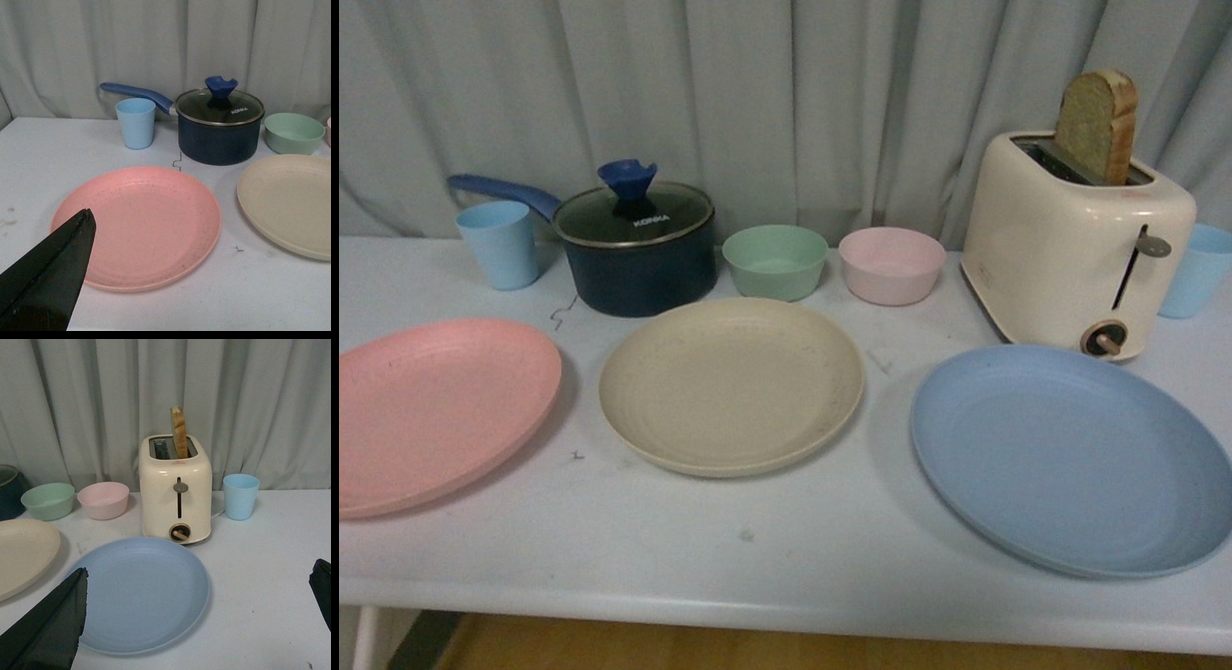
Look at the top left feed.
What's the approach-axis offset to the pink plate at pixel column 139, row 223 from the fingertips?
257 mm
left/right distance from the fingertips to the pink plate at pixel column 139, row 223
left: 78 mm
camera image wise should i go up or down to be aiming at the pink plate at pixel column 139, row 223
down
